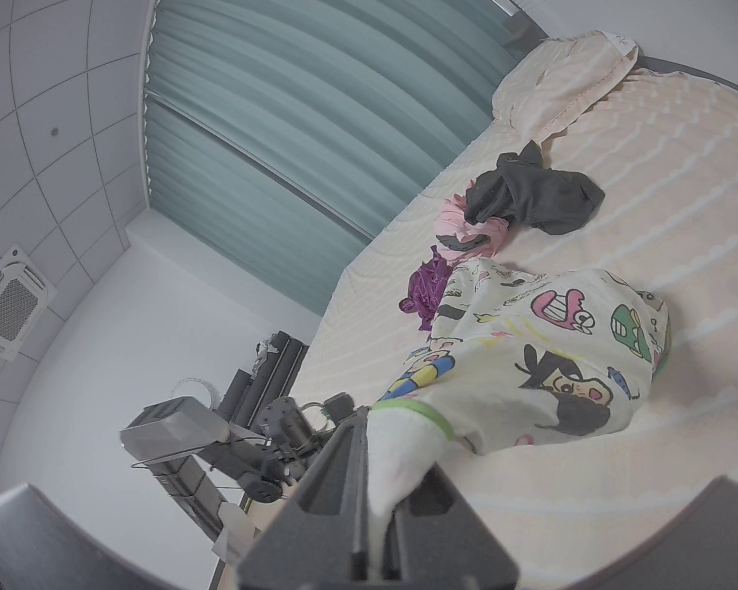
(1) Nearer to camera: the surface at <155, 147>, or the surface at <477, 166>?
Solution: the surface at <477, 166>
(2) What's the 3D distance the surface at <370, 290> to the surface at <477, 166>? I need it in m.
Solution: 0.69 metres
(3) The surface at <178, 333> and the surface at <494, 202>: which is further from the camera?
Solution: the surface at <178, 333>
